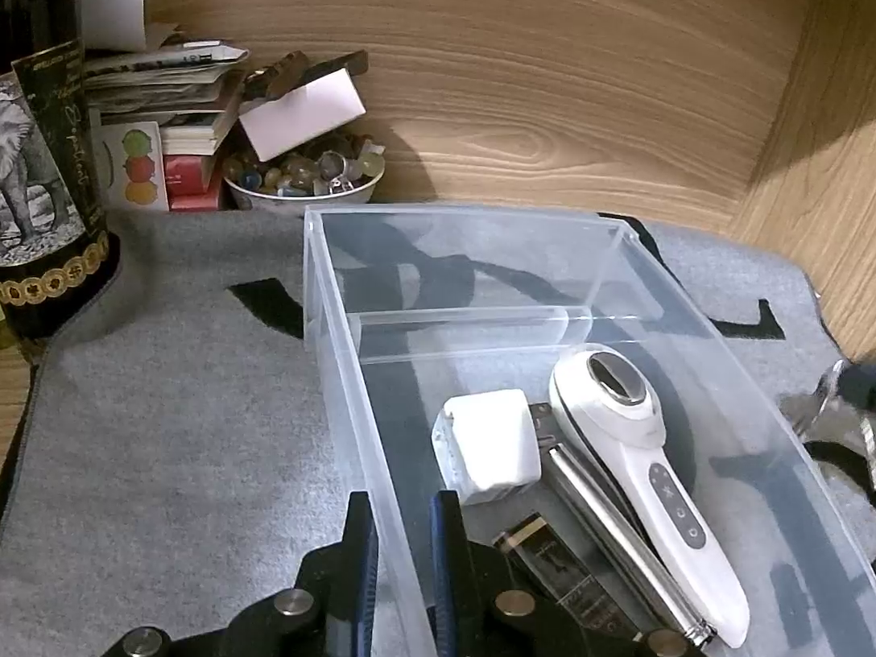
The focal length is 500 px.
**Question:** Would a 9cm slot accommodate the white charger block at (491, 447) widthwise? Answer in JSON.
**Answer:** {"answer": true}

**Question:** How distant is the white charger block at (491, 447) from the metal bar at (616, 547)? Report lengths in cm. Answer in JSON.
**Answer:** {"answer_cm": 6.6}

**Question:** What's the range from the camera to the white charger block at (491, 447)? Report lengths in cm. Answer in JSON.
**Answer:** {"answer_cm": 17.1}

